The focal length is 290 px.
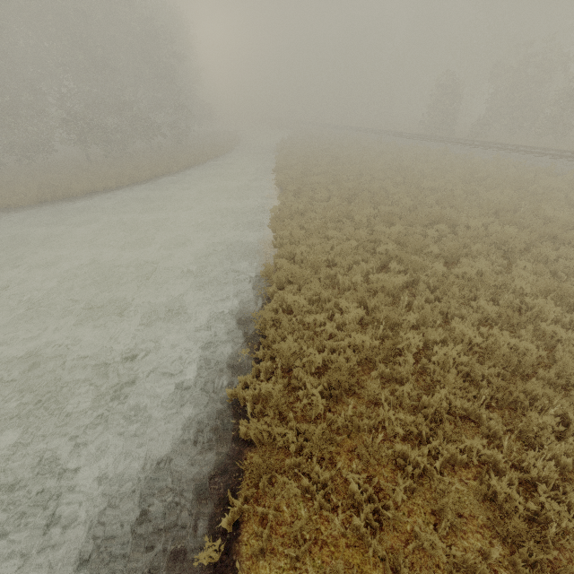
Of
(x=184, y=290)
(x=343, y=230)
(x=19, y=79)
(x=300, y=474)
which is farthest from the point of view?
(x=19, y=79)

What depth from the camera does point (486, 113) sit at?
2961 cm

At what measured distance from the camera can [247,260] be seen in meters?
10.7

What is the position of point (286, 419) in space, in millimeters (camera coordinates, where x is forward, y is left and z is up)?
(5141, 8, -2370)

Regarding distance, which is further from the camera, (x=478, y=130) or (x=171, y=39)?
(x=171, y=39)

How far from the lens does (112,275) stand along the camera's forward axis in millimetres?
10844

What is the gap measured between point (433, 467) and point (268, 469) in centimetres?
249

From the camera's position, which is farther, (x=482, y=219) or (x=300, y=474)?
(x=482, y=219)

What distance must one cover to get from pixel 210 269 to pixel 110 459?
21.8ft

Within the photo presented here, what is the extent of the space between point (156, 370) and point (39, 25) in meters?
33.0

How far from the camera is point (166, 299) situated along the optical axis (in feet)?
30.1

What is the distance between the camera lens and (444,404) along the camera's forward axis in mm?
4723

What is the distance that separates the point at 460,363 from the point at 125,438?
6.51 m

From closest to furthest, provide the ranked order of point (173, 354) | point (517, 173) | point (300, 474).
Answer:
point (300, 474), point (173, 354), point (517, 173)

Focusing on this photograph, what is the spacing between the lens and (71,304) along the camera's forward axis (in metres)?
9.38

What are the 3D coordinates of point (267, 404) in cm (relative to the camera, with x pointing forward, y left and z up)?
(542, 36, -221)

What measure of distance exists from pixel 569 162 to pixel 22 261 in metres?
28.7

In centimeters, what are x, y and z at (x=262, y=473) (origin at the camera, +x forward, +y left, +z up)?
(421, 36, -273)

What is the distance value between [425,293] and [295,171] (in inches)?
605
